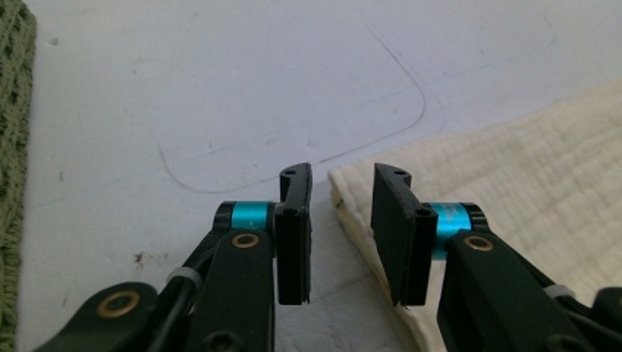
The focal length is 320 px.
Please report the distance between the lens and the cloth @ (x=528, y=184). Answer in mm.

155 millimeters.

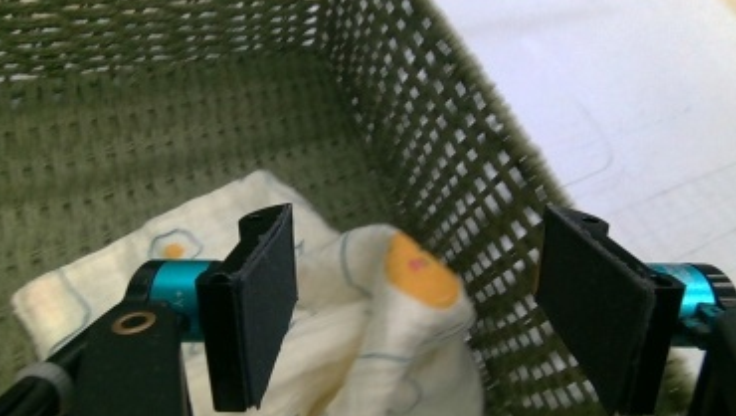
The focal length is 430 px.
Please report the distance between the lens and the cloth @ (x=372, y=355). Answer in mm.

189 millimeters.

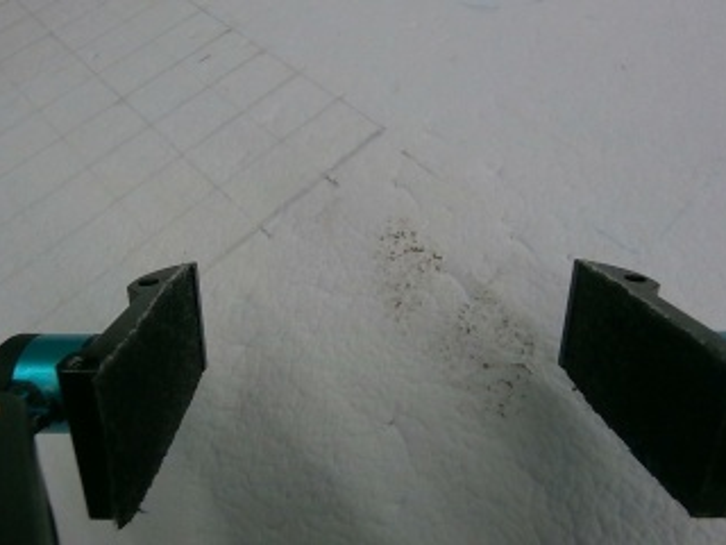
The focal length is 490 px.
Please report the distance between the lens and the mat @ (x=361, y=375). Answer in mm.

109 millimeters.

